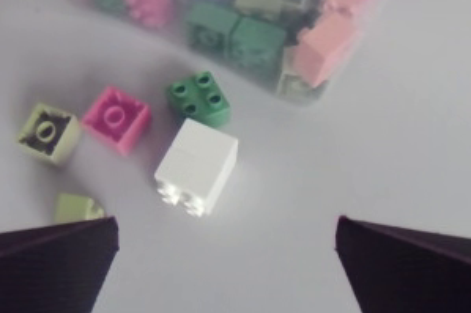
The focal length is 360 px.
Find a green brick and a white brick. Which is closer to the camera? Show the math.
Green brick: pixel (200, 101), depth ≈ 21.8 cm
White brick: pixel (199, 165), depth ≈ 18.7 cm
Comparison: 18.7 < 21.8
Closer: white brick
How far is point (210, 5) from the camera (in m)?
0.20
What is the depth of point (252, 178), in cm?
21.6
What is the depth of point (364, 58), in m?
0.26
